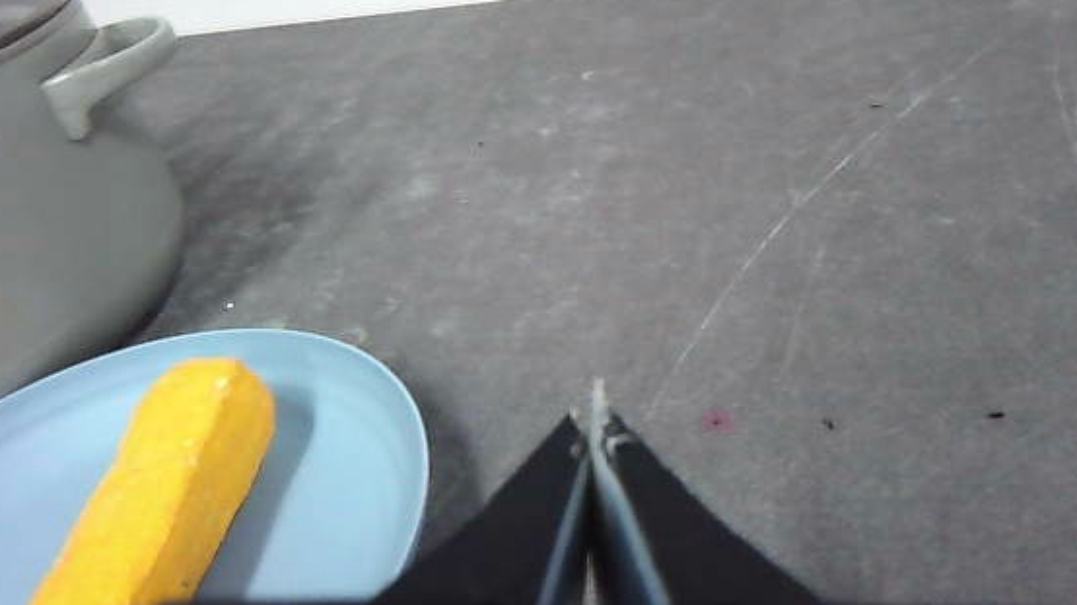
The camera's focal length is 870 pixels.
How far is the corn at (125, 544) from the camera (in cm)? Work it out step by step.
True size: about 4.0 cm
Opposite edges: (78, 518), (199, 585)
Apparent size = sqrt((199 - 78)^2 + (585 - 518)^2) = 138 px
Distance = focal length * true size / apparent size = 870 * 4.0 / 138 = 25.2 cm
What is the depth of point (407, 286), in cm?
40.0
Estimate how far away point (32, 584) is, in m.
0.274
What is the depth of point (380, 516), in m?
0.277
